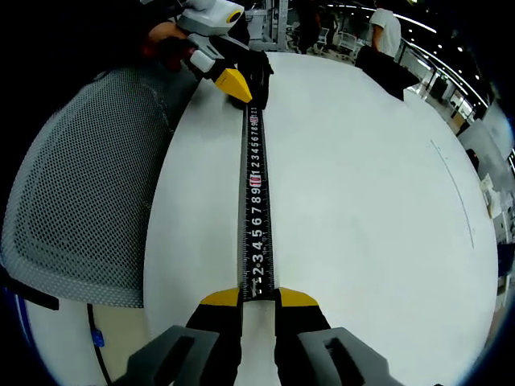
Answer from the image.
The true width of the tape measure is 2.3 centimeters.
